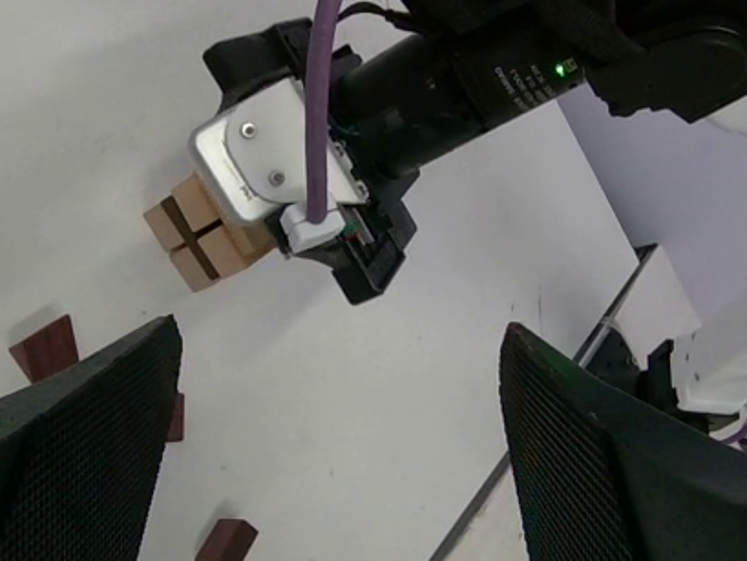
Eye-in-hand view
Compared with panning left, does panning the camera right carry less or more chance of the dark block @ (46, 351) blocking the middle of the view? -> Less.
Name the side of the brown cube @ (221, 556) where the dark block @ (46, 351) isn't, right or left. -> Right.
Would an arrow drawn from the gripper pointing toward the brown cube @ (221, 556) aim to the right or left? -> Left.
